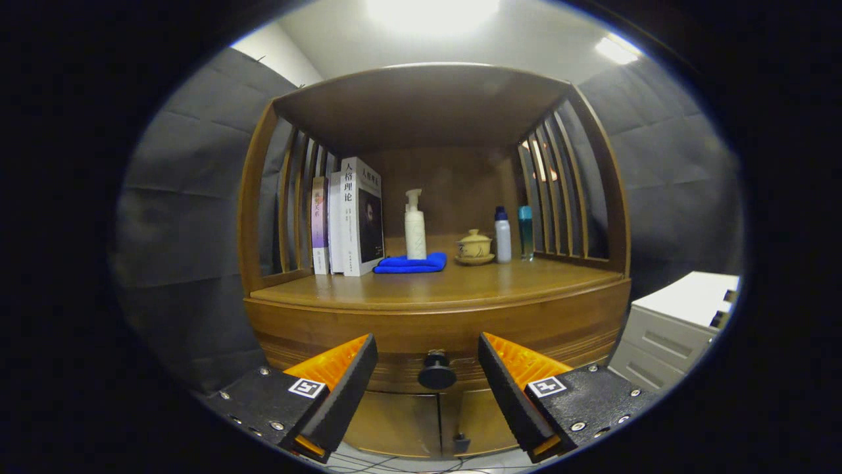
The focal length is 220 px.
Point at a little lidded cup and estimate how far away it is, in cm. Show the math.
Pixel: (474, 246)
Endpoints: (458, 247), (491, 247)
Size in the image = 491 - 458 = 33 px
Physical size ~ 7.0 cm
Distance = focal length * physical size / size in the image = 220 * 7.0 / 33 = 46.7 cm
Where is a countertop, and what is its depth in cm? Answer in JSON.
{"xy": [460, 286], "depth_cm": 26.7}
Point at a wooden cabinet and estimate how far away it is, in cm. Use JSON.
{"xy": [316, 329], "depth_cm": 20.1}
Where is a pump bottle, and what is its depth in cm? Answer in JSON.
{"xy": [414, 227], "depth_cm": 45.0}
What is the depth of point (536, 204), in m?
0.494
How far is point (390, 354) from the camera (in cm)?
19.9
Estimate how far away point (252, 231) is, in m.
0.230
